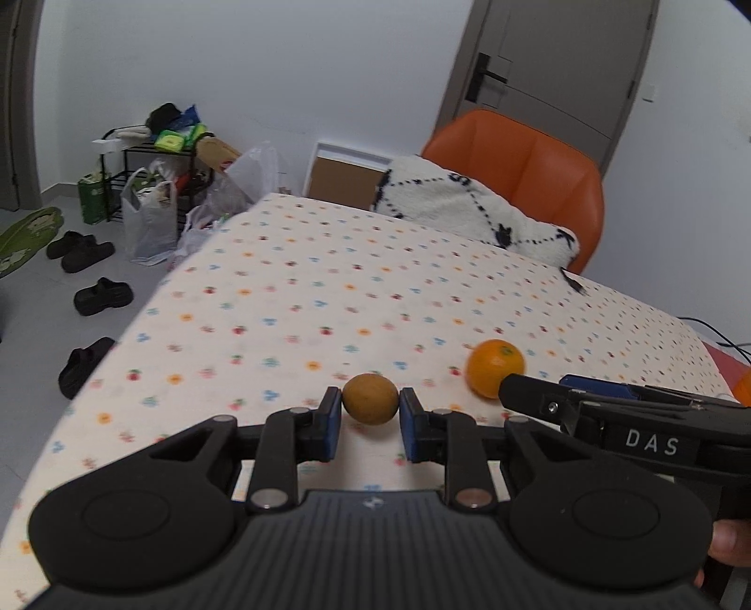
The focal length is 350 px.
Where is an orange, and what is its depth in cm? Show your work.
Location: (494, 359)
Edge pixels: (470, 388), (514, 345)
Apparent size = √((514 − 470)² + (388 − 345)²) = 62 px
Actual size ≈ 3.6 cm
Depth = focal length × actual size / apparent size = 350 × 3.6 / 62 = 20.3 cm
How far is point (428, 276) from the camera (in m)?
0.30
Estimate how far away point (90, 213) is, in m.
1.32
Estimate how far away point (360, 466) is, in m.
0.15
